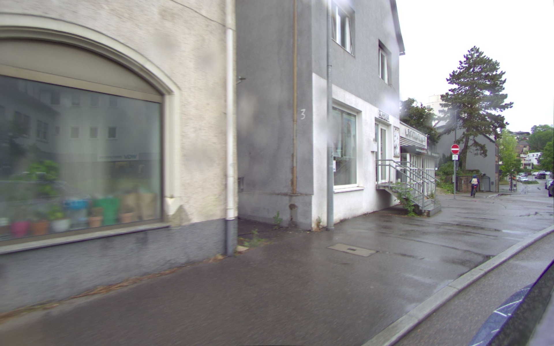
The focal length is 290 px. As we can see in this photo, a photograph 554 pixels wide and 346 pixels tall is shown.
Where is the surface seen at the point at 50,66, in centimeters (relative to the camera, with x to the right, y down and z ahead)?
(-245, -109, 314)

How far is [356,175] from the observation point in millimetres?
9342

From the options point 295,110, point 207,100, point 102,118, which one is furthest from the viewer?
point 295,110

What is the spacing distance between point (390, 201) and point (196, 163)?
9210 millimetres

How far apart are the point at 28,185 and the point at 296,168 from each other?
498 cm

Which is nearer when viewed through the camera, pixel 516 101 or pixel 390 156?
pixel 390 156

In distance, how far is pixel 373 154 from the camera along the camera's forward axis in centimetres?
989

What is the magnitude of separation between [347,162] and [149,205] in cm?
622

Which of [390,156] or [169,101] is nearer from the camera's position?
[169,101]

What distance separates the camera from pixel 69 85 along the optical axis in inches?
128

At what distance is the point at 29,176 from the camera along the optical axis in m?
3.14

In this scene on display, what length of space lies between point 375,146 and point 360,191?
1.82 metres

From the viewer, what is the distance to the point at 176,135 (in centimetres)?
412

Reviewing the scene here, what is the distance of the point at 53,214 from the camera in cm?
321

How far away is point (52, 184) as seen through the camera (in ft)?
10.6

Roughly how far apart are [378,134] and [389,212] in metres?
3.07

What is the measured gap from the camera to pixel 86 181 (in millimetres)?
3709

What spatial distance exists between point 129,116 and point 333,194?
457 cm

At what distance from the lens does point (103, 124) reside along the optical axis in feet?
12.6

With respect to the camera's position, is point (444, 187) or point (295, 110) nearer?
point (295, 110)

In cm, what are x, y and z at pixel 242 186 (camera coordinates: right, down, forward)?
(-85, 44, 785)

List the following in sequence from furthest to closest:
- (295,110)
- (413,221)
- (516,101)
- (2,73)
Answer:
(516,101) > (413,221) > (295,110) > (2,73)

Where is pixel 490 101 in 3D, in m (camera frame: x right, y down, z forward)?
(26.48, -8.00, 35.01)
